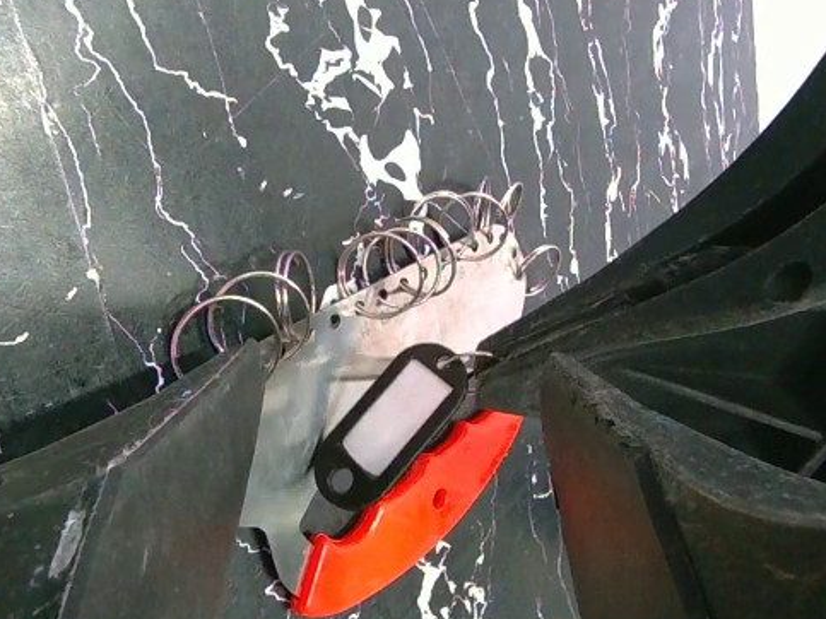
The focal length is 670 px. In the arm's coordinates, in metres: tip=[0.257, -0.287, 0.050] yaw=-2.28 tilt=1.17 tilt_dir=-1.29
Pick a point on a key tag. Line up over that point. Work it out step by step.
Key tag: pixel (407, 406)
Where the gripper would land: (295, 358)
Gap right in the picture ≈ 0.020 m
Gap up in the picture ≈ -0.012 m
Picture right, in the arm's axes = (cos(yaw), sin(yaw)) = (cos(-2.28), sin(-2.28)) = (-0.651, -0.759)
Picture up, in the arm's axes = (-sin(yaw), cos(yaw)) = (0.759, -0.651)
Move = gap right · picture right + gap up · picture up = 0.020 · (-0.651, -0.759) + (-0.012) · (0.759, -0.651) = (-0.022, -0.007) m
Goal = tip + move = (0.257, -0.287) + (-0.022, -0.007) = (0.235, -0.294) m
Length of the move = √((-0.022)² + (-0.007)²) = 0.023 m
Lined up to begin with (within 0.02 m)? 0.023 ≥ 0.02, so no
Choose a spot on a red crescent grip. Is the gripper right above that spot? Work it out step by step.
Red crescent grip: pixel (404, 525)
Where the gripper would land: (295, 358)
Gap right in the picture ≈ 0.038 m
Gap up in the picture ≈ -0.052 m
Picture right, in the arm's axes = (cos(yaw), sin(yaw)) = (cos(-2.28), sin(-2.28)) = (-0.651, -0.759)
Picture up, in the arm's axes = (-sin(yaw), cos(yaw)) = (0.759, -0.651)
Move = gap right · picture right + gap up · picture up = 0.038 · (-0.651, -0.759) + (-0.052) · (0.759, -0.651) = (-0.064, 0.005) m
Goal = tip + move = (0.257, -0.287) + (-0.064, 0.005) = (0.193, -0.282) m
Length of the move = √((-0.064)² + 0.005²) = 0.064 m
Lined up (within 0.02 m)? 0.064 ≥ 0.02, so no
